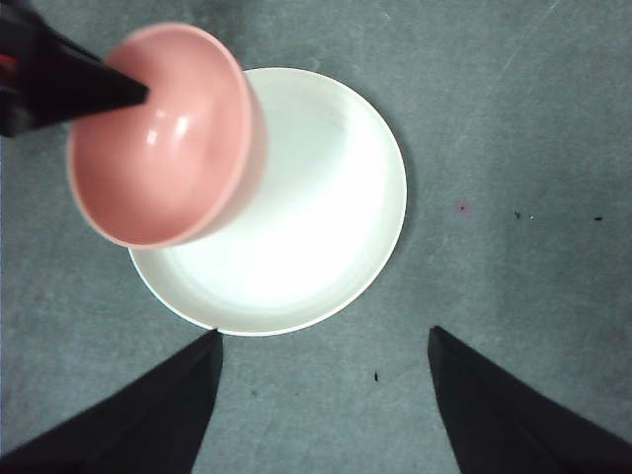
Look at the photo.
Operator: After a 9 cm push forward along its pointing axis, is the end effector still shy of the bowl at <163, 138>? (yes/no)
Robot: Yes
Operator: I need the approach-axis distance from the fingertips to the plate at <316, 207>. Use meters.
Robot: 0.208
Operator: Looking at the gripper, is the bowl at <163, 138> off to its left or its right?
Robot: left
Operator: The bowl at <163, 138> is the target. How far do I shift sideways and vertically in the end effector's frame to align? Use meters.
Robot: left 0.099, up 0.029
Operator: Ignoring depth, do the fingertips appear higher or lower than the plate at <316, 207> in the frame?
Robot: Lower
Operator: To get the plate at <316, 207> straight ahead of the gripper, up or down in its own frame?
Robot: down
